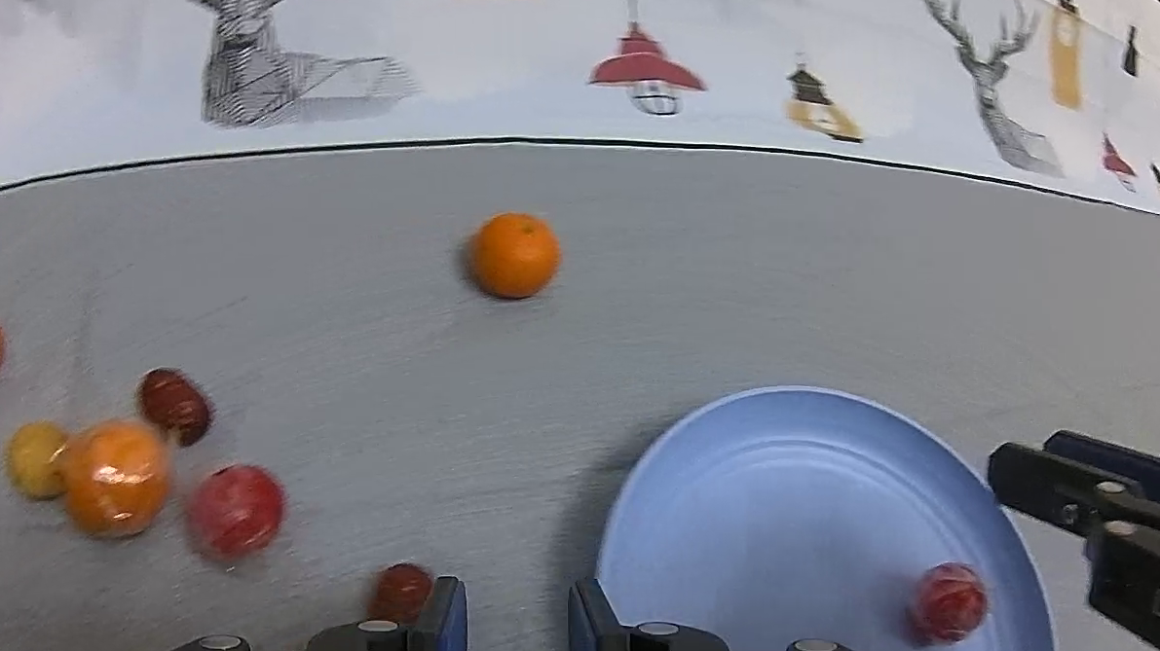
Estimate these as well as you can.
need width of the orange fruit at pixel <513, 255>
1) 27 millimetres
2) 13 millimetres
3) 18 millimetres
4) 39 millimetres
4)
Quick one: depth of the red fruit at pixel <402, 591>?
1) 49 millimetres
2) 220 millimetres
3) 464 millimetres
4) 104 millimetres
2)
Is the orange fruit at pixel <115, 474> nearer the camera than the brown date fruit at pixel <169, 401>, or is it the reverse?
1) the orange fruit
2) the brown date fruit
1)
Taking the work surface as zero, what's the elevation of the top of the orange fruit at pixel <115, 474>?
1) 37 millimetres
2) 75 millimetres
1)
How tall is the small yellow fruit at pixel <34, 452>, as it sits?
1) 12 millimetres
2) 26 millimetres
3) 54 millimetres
2)
